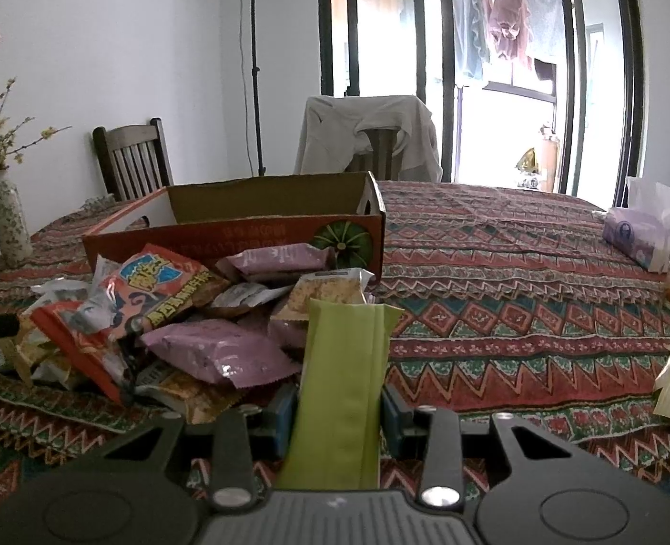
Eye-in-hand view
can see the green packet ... Yes.
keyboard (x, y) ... Not in frame.
